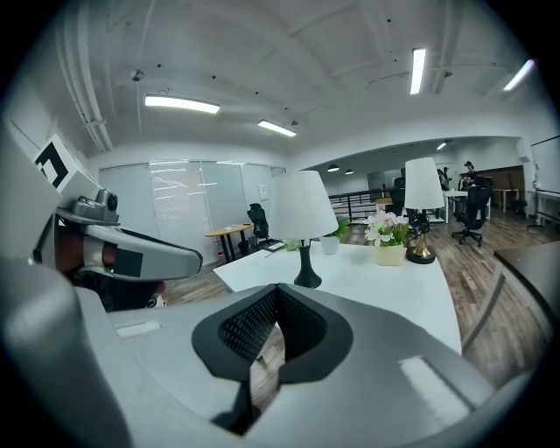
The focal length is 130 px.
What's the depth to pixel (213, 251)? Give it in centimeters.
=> 272.2 cm
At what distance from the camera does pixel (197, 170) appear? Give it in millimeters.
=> 2569 mm
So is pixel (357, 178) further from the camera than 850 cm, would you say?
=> no
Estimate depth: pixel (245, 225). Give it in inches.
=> 99.2 in
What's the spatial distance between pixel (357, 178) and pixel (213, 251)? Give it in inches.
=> 183.1 in
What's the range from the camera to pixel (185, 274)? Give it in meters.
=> 0.098 m
